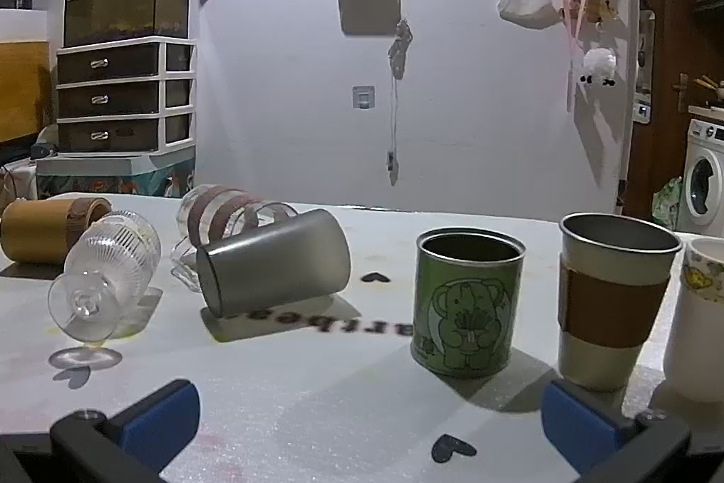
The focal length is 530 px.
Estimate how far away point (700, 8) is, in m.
2.607
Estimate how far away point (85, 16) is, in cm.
113.3
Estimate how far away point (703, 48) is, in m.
2.783
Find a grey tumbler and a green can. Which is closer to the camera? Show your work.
Grey tumbler: pixel (298, 257), depth ≈ 41.4 cm
Green can: pixel (468, 270), depth ≈ 32.0 cm
Comparison: 32.0 < 41.4
Answer: green can
